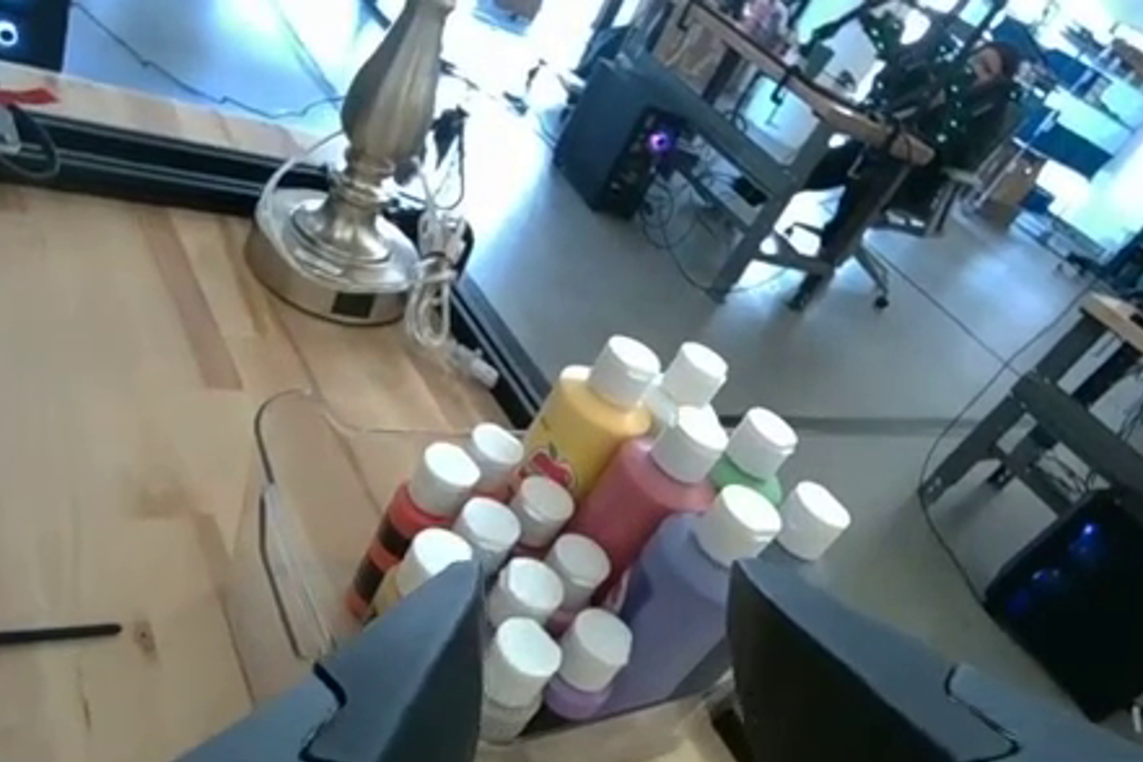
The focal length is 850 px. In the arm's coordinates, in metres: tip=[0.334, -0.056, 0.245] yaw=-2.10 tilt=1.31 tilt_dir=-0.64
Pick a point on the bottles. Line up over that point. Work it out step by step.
Bottles: pixel (589, 548)
Going straight down, the gripper lands: below the picture
Offset right in the picture ≈ 0.076 m
Offset up in the picture ≈ 0.201 m
Picture right, in the arm's axes = (cos(yaw), sin(yaw)) = (cos(-2.10), sin(-2.10)) = (-0.505, -0.863)
Picture up, in the arm's axes = (-sin(yaw), cos(yaw)) = (0.863, -0.505)
Move = offset right · picture right + offset up · picture up = 0.076 · (-0.505, -0.863) + 0.201 · (0.863, -0.505) = (0.135, -0.167) m
Goal = tip + move = (0.334, -0.056) + (0.135, -0.167) = (0.469, -0.223) m
Distance to move = √(0.135² + (-0.167)²) = 0.215 m
Lined up before moving (within 0.02 m)? 0.215 ≥ 0.02, so no
